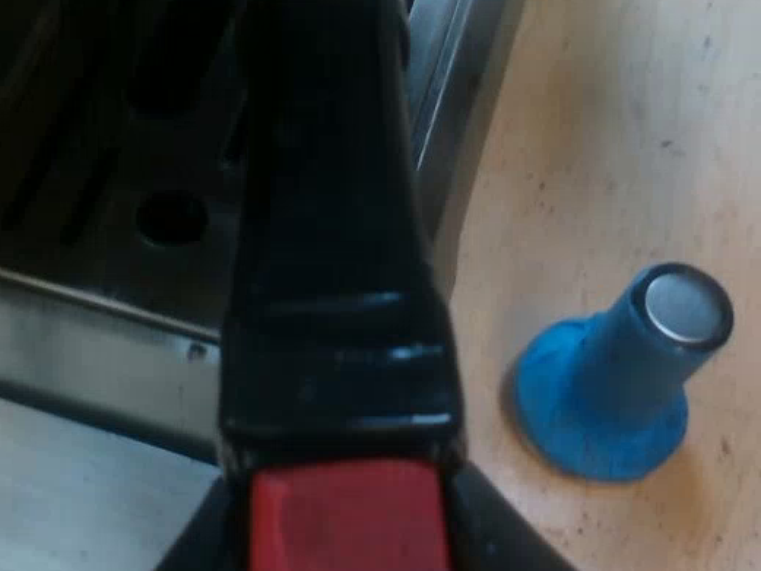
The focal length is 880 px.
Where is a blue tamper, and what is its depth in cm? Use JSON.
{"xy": [615, 384], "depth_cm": 23.0}
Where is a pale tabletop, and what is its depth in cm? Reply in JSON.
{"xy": [644, 123], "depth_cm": 31.9}
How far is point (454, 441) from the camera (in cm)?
9.3
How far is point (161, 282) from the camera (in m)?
0.23
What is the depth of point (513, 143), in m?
0.31
